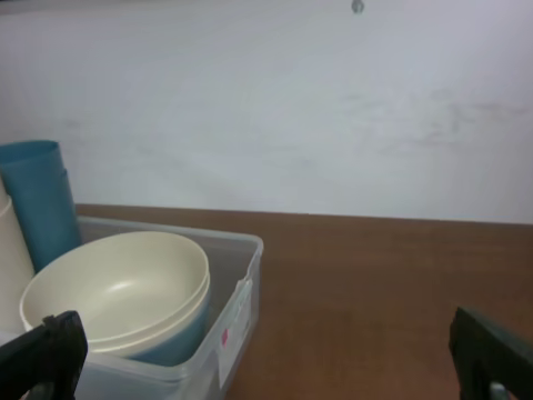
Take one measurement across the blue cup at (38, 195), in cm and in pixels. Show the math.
True span ≈ 13.8 cm
Opposite edges: (6, 145), (72, 247)
Span in pixels = √((72 - 6)² + (247 - 145)²) = 121 px
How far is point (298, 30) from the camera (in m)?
0.553
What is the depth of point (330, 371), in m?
0.346
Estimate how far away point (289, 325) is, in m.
0.406
